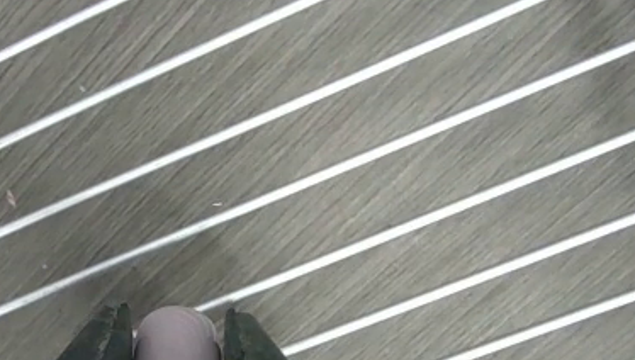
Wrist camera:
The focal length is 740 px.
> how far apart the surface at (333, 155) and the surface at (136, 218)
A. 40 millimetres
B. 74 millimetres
B
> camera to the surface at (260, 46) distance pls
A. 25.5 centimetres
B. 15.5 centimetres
A
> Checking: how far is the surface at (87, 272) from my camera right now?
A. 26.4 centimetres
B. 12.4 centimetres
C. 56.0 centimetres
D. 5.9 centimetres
A
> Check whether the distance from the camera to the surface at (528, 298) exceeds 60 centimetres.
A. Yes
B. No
B
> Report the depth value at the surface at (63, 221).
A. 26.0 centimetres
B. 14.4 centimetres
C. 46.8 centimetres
A
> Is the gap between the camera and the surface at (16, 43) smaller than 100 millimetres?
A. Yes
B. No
B
